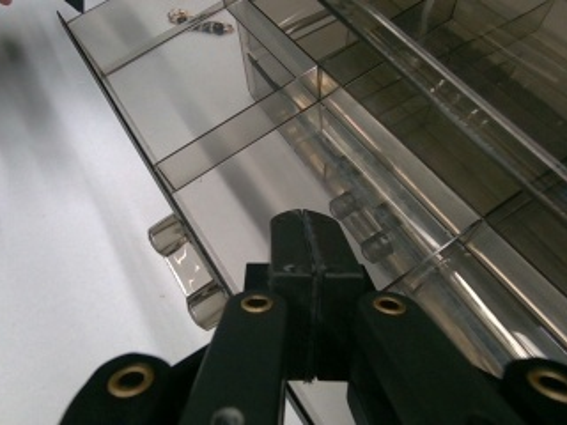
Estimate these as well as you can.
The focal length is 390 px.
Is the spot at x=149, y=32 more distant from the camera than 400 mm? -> nope
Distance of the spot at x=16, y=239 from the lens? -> 208 mm
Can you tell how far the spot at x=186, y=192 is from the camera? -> 215 mm
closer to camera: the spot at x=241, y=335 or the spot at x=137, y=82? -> the spot at x=241, y=335
